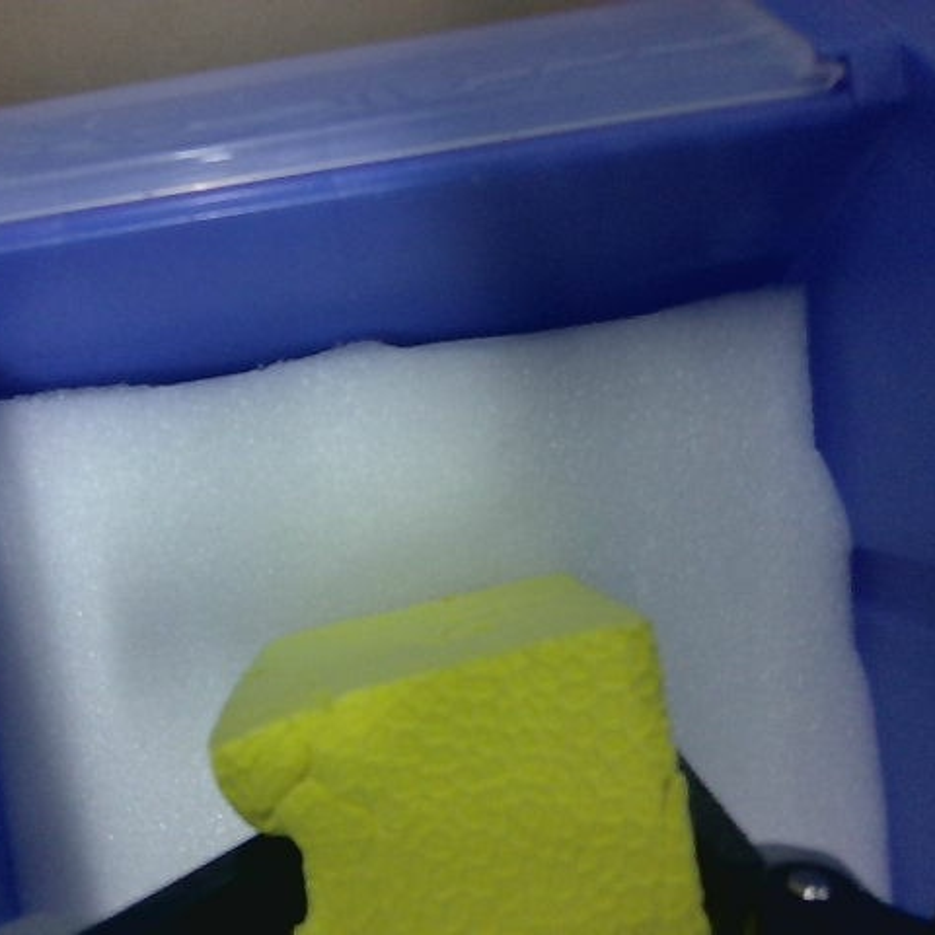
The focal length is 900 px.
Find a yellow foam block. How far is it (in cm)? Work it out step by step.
Pixel: (478, 782)
Opposite edges: (246, 821), (674, 747)
Apparent size = √((674 − 246)² + (821 − 747)²) = 434 px
Actual size ≈ 5.8 cm
Distance from the camera = focal length × actual size ÷ apparent size = 900 × 5.8 ÷ 434 = 12.0 cm
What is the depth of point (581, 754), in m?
0.119
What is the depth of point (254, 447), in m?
0.178
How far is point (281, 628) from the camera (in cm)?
17.9
